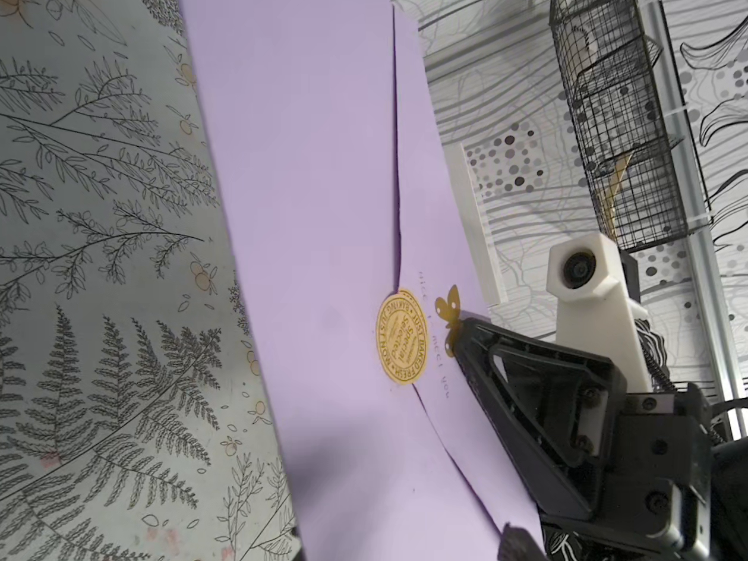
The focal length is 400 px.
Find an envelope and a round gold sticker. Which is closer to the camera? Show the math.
Envelope: at (344, 224), depth: about 10.1 cm
Round gold sticker: at (403, 333), depth: about 12.5 cm
Compare the depths: 10.1 < 12.5
Closer: envelope
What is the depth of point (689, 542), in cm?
13.9
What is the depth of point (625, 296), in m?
0.205
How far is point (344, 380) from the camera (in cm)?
9.2
